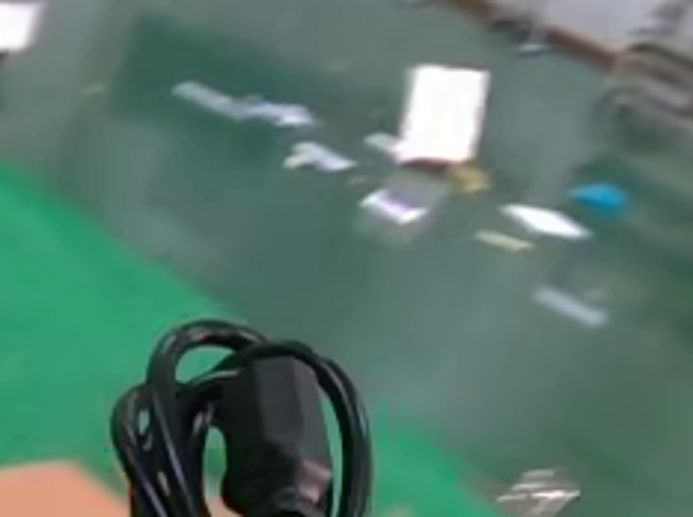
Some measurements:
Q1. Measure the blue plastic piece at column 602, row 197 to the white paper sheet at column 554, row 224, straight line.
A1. 71.3 cm

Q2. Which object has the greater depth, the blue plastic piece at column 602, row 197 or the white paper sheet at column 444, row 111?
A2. The blue plastic piece

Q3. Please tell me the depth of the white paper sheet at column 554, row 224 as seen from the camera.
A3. 418.4 cm

